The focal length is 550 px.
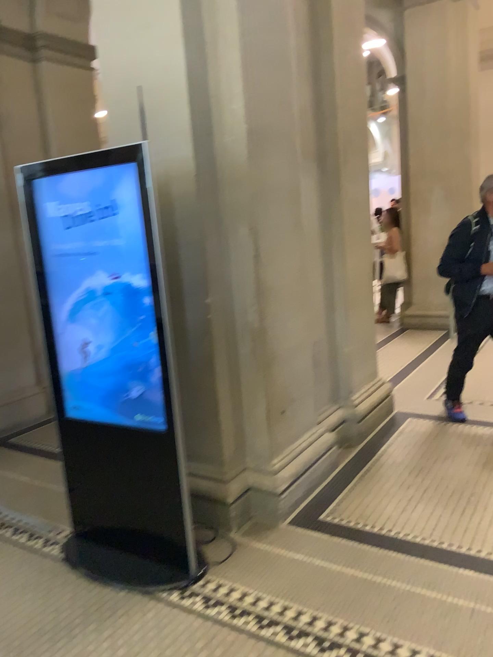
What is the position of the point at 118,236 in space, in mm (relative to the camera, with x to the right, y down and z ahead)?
(-526, -368, 2229)

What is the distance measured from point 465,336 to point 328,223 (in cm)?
113

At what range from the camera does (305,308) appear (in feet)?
10.3

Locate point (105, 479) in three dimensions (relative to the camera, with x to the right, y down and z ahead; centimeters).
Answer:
(-66, 71, 255)

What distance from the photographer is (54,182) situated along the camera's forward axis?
2.36 meters

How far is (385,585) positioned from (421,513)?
1.98ft

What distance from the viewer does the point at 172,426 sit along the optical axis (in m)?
2.31

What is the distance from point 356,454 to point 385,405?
0.75 meters

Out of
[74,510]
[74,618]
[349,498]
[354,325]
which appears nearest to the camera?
[74,618]

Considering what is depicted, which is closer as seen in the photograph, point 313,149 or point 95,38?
point 95,38

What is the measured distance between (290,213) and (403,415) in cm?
192

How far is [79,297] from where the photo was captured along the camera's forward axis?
2.40 meters

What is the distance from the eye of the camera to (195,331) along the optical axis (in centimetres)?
269

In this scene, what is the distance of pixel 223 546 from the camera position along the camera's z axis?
258cm

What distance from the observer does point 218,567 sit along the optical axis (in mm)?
2430

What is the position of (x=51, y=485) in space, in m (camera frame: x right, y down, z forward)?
(-1.22, 0.99, 3.42)

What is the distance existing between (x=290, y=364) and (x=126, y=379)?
0.97 metres

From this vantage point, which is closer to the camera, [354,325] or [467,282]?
[467,282]

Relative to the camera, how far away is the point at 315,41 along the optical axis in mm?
3223

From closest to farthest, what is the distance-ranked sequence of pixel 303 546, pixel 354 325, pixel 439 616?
pixel 439 616 → pixel 303 546 → pixel 354 325

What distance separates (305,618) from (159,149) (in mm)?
2088

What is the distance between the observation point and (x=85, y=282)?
238 centimetres

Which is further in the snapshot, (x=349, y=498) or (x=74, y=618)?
(x=349, y=498)
